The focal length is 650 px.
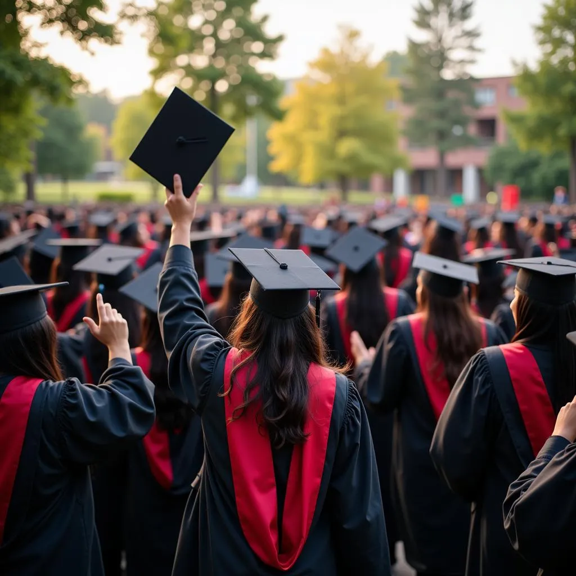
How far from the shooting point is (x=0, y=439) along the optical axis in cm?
217

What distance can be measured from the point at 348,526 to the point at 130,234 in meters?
6.41

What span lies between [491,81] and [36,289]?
52962 millimetres

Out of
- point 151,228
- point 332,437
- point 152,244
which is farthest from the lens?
point 151,228

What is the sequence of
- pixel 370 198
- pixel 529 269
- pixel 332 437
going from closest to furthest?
pixel 332 437 → pixel 529 269 → pixel 370 198

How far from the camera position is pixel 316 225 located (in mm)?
12672

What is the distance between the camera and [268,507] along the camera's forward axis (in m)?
2.07

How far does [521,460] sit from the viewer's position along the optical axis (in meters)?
2.57

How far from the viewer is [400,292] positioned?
192 inches

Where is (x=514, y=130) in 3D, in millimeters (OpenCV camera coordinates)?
(9038, -6276, 26094)

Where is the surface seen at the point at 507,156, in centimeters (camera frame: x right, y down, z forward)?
(1402, -842, 4172)

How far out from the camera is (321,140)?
121ft

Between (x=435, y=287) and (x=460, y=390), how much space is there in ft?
3.39

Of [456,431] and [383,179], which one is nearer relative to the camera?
[456,431]

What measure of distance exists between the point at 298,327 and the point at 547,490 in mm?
878

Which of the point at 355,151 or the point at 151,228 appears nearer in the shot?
the point at 151,228

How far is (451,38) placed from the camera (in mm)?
41031

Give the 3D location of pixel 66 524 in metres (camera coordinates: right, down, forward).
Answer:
(-0.80, 0.85, 2.35)

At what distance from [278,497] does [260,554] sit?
183 mm

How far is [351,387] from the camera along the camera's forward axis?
2.21m

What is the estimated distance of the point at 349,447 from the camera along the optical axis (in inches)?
85.0

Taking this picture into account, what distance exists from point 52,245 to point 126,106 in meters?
52.9

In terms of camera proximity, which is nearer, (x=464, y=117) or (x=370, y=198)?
(x=464, y=117)
